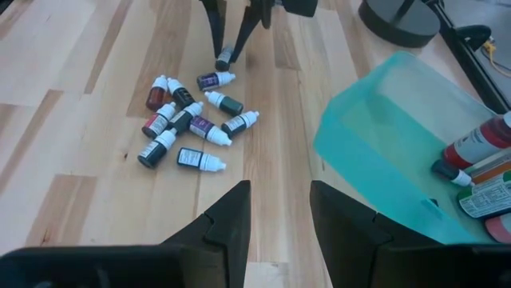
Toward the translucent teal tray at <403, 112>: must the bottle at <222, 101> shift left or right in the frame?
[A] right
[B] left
A
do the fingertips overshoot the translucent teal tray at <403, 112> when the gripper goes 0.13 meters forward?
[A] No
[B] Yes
A
